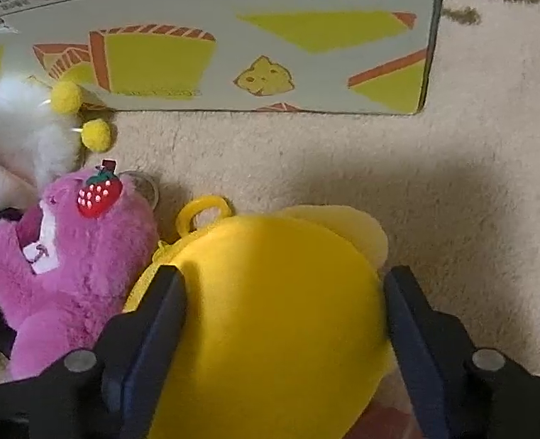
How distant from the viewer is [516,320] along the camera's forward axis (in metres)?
0.145

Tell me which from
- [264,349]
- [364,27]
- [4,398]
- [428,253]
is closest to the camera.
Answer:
[4,398]

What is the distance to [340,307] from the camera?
0.360ft

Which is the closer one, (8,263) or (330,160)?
(8,263)

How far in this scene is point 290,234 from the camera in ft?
0.390

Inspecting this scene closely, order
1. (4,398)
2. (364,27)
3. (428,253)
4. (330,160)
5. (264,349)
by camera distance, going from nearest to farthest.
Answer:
(4,398)
(264,349)
(364,27)
(428,253)
(330,160)

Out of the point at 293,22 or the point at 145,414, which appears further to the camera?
the point at 293,22

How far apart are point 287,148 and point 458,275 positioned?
0.296 feet

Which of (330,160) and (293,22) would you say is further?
(330,160)

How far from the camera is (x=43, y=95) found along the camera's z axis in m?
0.186

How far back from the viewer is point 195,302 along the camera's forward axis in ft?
0.363

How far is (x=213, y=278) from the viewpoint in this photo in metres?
0.113

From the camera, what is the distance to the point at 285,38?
0.455 feet

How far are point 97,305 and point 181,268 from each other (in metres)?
0.041

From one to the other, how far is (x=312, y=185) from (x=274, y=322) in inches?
3.43

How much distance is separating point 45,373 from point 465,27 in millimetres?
217

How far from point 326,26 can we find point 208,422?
120 mm

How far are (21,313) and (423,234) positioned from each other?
0.498 feet

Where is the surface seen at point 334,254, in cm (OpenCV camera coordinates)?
(1.7, 1.0, 11.7)

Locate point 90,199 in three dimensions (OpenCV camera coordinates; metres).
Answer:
(-0.059, -0.005, 0.135)

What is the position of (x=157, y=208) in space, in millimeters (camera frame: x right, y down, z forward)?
(-51, -4, 195)

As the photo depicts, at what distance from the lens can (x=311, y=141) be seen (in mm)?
187

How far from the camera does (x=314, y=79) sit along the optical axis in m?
0.162
